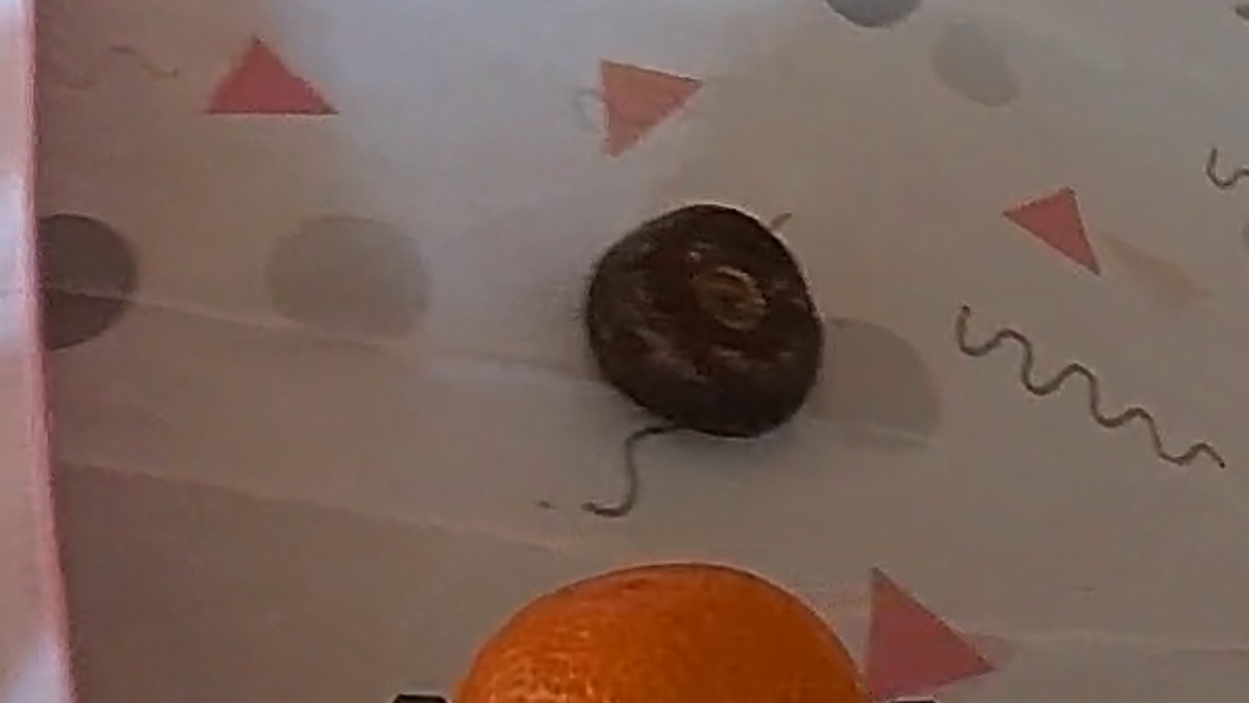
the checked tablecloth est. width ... not in frame
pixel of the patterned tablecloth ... (1191, 280)
